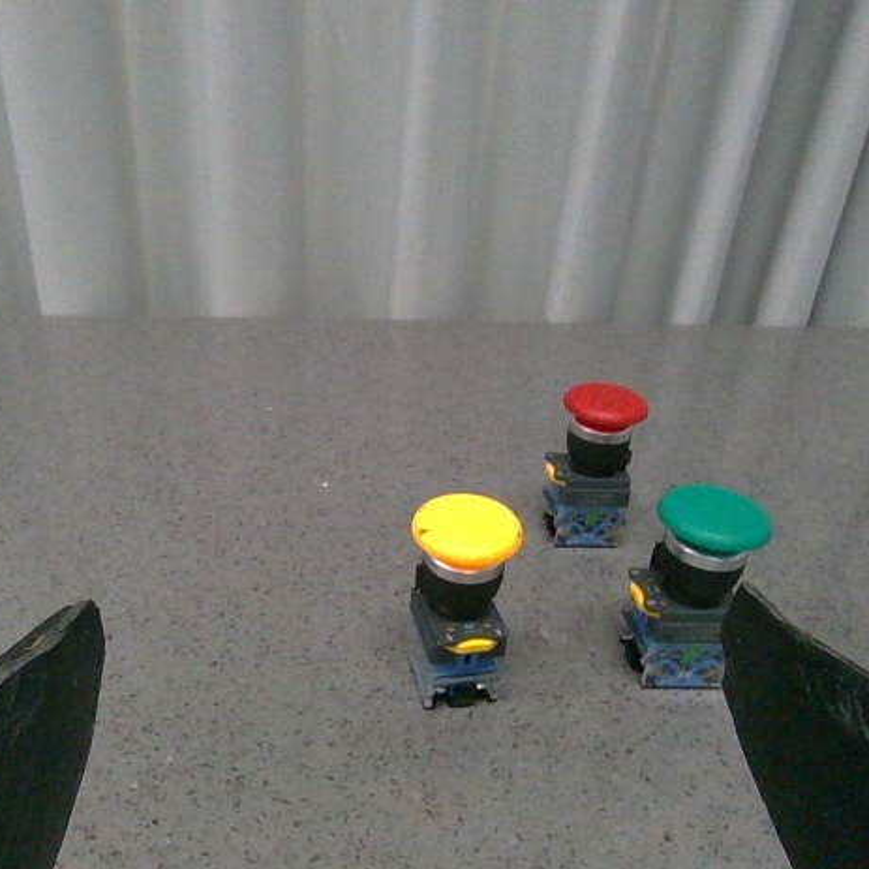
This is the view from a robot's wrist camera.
Q1. After a 8 centimeters push forward along its pointing axis, is the end effector still shy of the green button? Yes or no?
A1. yes

Q2. How far should I advance the hand so its fingertips are level with the yellow cap?
A2. roughly 13.5 centimeters

Q3. sideways move needed to align with the green button?
A3. right: 12.8 centimeters

Q4. Sideways adjustment for the yellow cap?
A4. right: 4.0 centimeters

